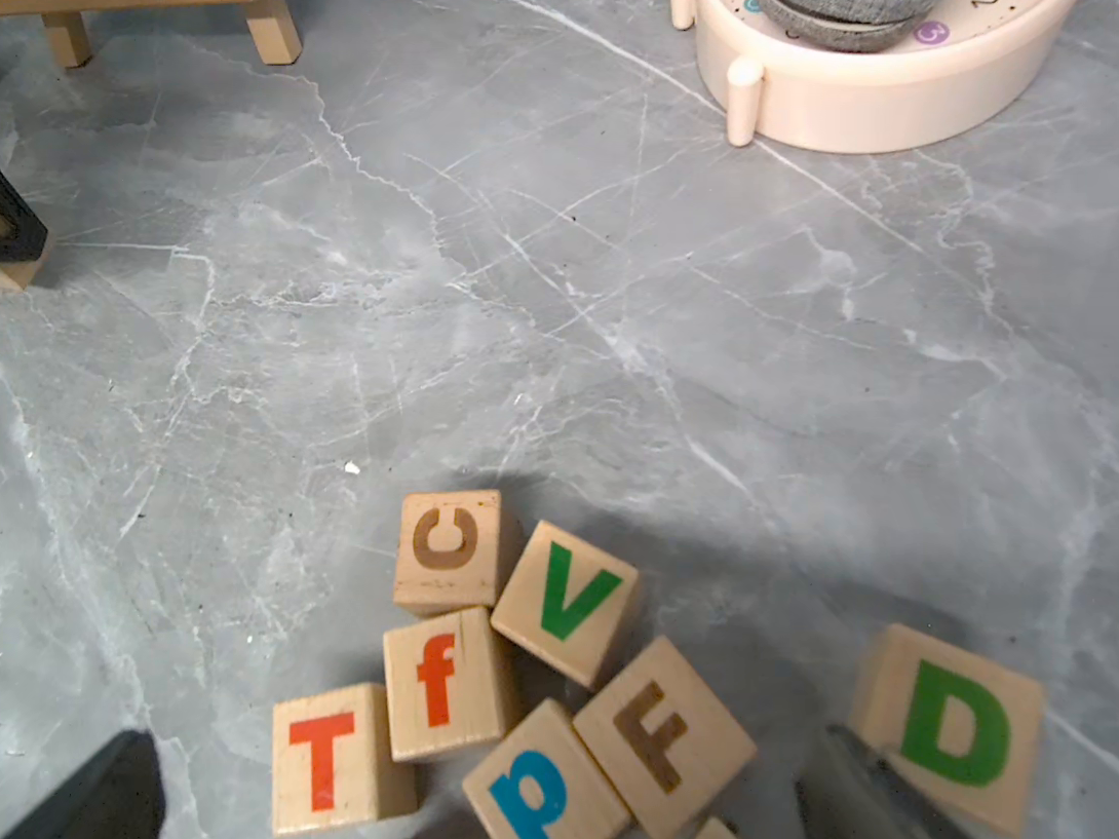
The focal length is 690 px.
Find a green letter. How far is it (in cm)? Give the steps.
Position in the image: (939, 686)
Edges: (939, 773), (975, 681)
Apparent size = sqrt((975 - 939)^2 + (773 - 681)^2) = 99 px
Actual size: about 2.0 cm
Depth = focal length * actual size / apparent size = 690 * 2.0 / 99 = 13.9 cm
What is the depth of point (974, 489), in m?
0.192
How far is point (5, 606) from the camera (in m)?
0.261
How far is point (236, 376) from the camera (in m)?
0.280
